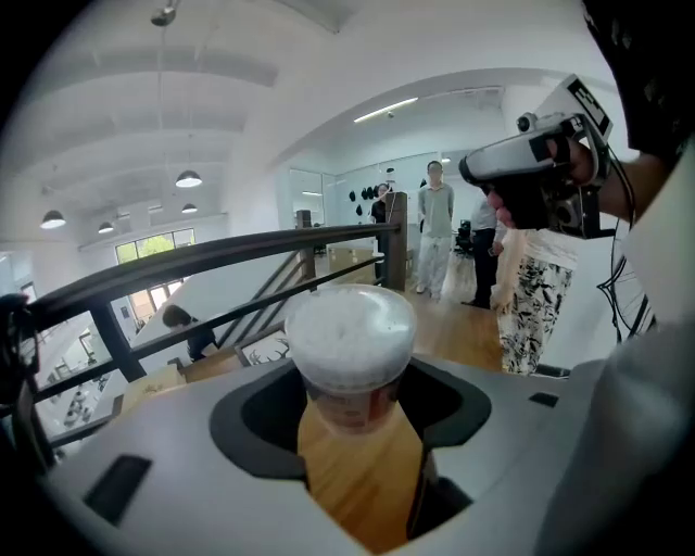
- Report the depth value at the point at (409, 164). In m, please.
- 2.73 m.
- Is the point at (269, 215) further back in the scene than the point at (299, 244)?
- Yes.
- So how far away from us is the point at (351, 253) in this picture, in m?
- 3.64 m.
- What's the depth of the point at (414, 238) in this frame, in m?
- 3.14 m.
